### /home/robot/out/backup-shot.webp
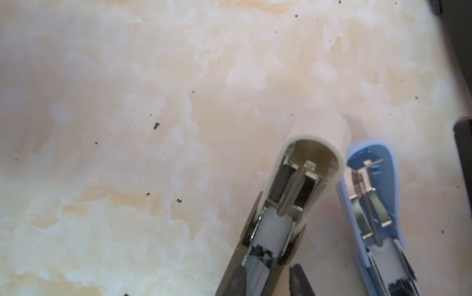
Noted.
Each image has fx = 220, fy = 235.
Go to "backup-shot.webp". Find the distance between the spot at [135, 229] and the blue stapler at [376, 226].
Around 132 mm
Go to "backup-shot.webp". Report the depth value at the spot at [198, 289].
Around 127 mm
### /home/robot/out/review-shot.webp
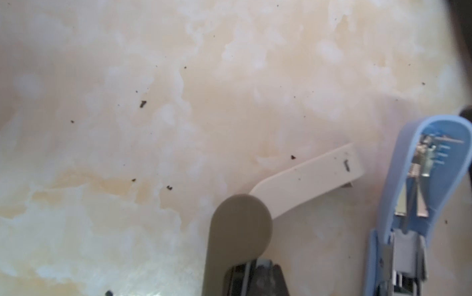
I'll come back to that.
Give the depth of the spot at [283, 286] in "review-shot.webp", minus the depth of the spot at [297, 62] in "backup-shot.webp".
-70 mm
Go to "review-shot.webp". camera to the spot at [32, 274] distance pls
Around 123 mm
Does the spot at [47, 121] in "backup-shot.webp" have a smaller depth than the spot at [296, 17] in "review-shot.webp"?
No
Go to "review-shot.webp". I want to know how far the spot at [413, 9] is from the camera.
Around 135 mm
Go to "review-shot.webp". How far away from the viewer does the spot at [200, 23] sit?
Around 143 mm
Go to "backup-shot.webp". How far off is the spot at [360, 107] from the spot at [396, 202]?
Around 62 mm
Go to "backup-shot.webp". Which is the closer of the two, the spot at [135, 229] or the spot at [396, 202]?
The spot at [396, 202]
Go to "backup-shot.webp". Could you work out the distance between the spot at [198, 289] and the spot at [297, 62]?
Around 143 mm
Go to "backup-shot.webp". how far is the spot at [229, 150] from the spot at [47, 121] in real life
Around 119 mm
